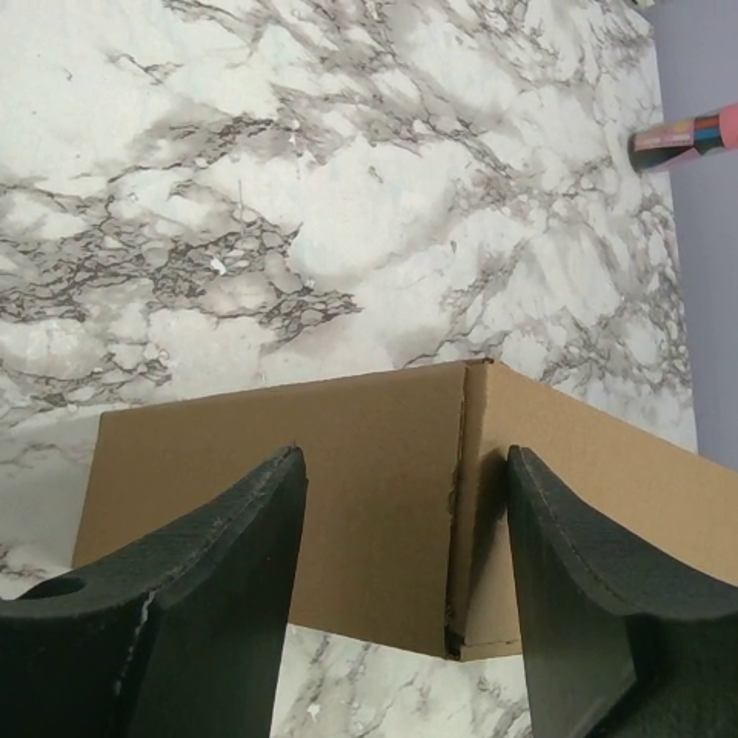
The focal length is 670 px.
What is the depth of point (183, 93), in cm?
29.8
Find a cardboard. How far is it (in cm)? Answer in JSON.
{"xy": [406, 434], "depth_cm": 15.8}
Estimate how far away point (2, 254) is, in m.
0.237
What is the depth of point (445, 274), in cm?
43.9
